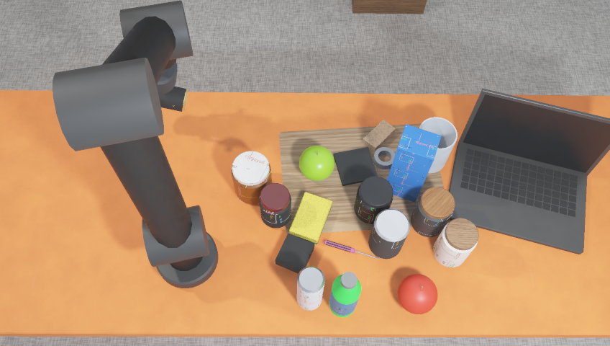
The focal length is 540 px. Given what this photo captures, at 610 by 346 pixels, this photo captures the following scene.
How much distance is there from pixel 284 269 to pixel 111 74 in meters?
0.651

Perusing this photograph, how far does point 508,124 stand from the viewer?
123.5 centimetres

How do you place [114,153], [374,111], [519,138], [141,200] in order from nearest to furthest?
[114,153], [141,200], [519,138], [374,111]

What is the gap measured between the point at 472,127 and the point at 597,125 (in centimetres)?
25.9

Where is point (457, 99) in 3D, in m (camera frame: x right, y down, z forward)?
(0.397, -0.191, 1.415)

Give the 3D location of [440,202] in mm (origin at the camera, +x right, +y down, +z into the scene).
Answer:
(285, 63, 1145)

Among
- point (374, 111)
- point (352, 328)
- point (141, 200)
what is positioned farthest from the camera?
point (374, 111)

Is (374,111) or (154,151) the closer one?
(154,151)

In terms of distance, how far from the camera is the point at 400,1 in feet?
7.824

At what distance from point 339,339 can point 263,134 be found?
780 millimetres

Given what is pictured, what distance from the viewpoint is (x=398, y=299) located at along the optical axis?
112.0 cm

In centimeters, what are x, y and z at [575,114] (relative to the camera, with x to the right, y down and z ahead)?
(57.5, -12.3, 115.9)

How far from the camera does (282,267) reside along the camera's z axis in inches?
46.74

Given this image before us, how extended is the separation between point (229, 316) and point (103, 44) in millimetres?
1631

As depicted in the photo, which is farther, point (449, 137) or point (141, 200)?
point (449, 137)

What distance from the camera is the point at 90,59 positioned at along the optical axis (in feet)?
7.529

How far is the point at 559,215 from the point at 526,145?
17.3cm

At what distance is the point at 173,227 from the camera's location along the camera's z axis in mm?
955

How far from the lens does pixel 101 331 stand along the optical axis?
43.88 inches

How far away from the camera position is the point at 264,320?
1.131m

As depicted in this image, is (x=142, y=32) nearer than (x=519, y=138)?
Yes

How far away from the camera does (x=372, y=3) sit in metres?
2.392

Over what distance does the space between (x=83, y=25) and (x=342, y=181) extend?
166.7 cm
